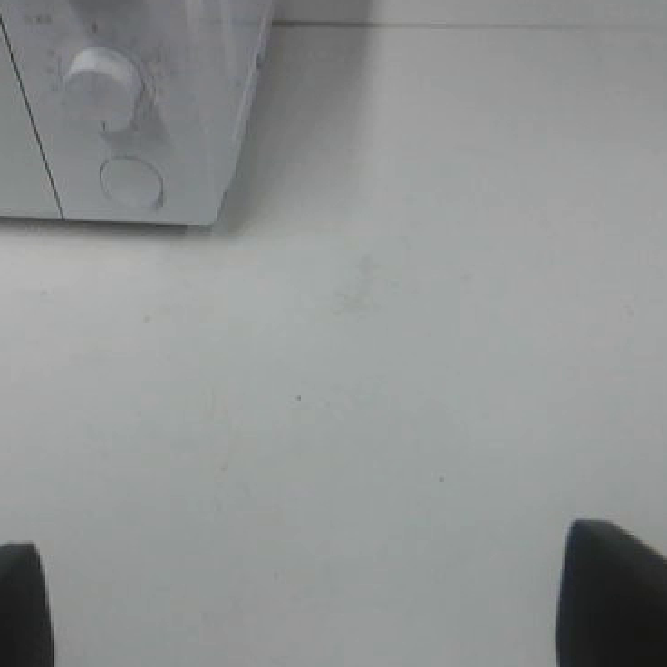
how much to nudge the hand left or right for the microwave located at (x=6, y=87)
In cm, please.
13.7 centimetres to the left
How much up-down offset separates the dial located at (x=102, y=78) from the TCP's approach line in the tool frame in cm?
4.3 centimetres up
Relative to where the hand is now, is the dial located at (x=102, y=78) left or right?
left
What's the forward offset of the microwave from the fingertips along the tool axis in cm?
39.1 centimetres
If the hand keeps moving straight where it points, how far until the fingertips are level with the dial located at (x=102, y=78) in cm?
35.8 centimetres
